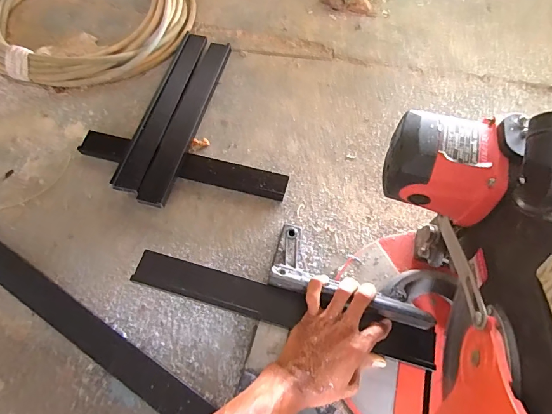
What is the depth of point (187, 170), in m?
0.68
